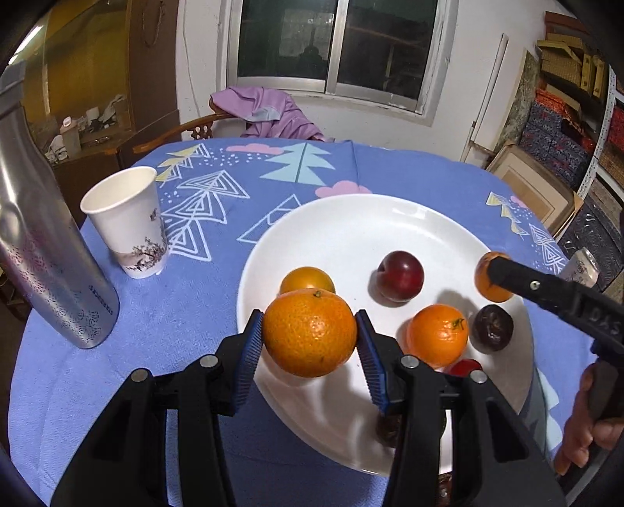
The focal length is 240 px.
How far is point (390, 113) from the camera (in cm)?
106.9
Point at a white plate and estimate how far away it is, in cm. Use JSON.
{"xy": [341, 234], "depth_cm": 22.9}
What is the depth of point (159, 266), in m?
0.191
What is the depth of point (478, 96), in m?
0.875
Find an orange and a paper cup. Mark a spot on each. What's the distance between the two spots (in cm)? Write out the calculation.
Orange: at (308, 326), depth ≈ 9.6 cm
Paper cup: at (122, 206), depth ≈ 12.9 cm
Gap across the image ≈ 14.7 cm
Depth gap = 12.9 − 9.6 = 3.3 cm
Total distance = √(gap across the image² + depth gap²) = √(14.7² + 3.3²) = 15.1 cm
